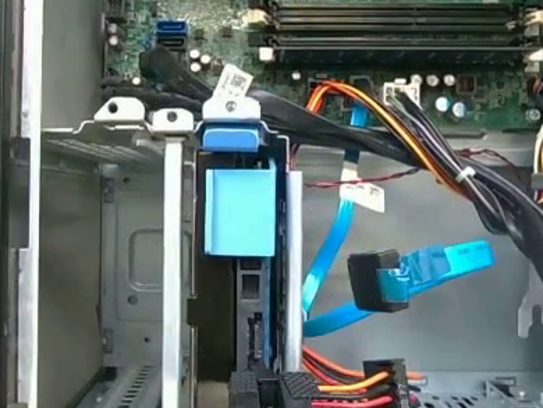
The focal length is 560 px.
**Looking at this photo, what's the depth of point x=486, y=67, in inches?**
12.2

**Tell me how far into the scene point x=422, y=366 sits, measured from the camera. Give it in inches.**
12.9

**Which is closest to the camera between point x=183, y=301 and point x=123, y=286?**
point x=183, y=301

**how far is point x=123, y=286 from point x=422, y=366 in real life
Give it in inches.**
7.1

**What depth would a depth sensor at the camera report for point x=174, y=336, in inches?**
6.7

